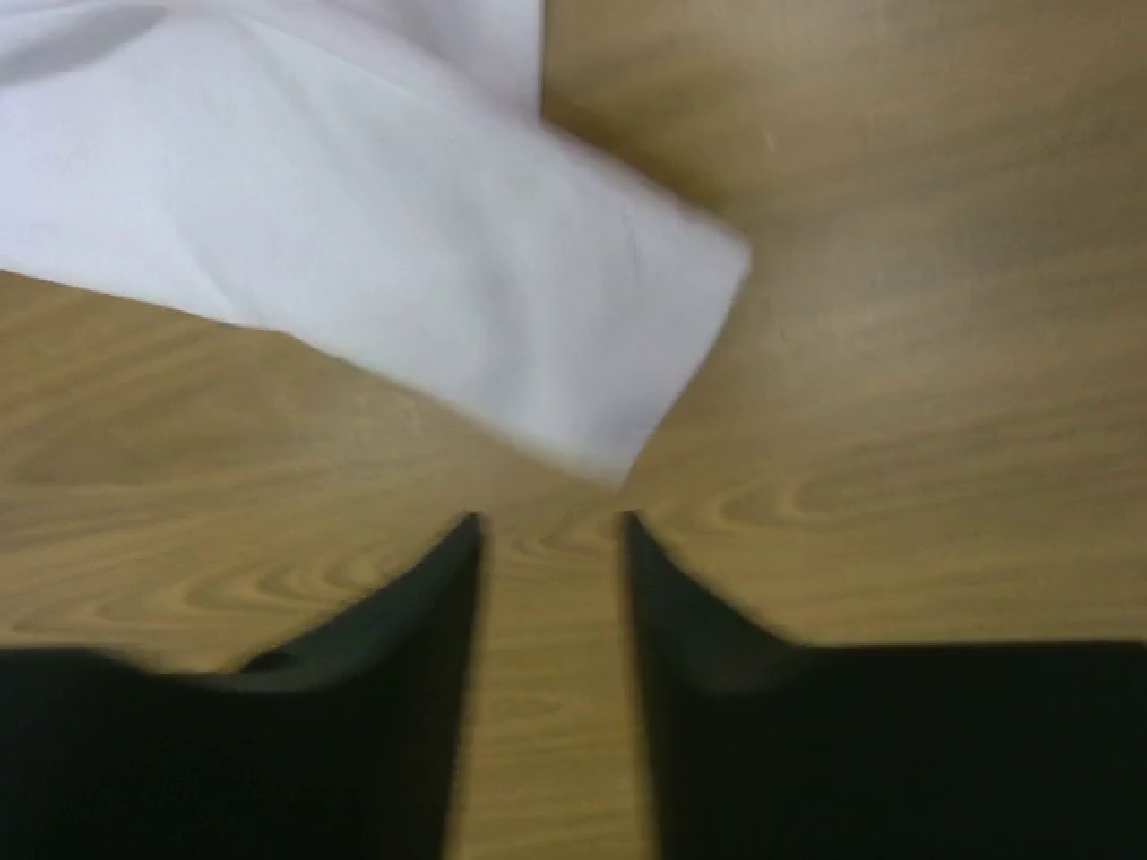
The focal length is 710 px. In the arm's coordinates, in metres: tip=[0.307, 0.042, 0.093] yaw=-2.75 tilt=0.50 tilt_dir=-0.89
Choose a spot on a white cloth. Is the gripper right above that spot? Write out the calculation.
White cloth: pixel (336, 174)
Spot straight below the gripper: (592, 412)
Offset right in the picture ≈ -0.068 m
Offset up in the picture ≈ 0.069 m
Picture right, in the arm's axes = (cos(yaw), sin(yaw)) = (cos(-2.75), sin(-2.75)) = (-0.924, -0.382)
Picture up, in the arm's axes = (-sin(yaw), cos(yaw)) = (0.382, -0.924)
Move = offset right × picture right + offset up × picture up = -0.068 × (-0.924, -0.382) + 0.069 × (0.382, -0.924) = (0.089, -0.038) m
Target = tip + move = (0.307, 0.042) + (0.089, -0.038) = (0.396, 0.004) m
Length of the move = √(0.089² + (-0.038)²) = 0.097 m
Lined up (within 0.02 m)? 0.097 ≥ 0.02, so no
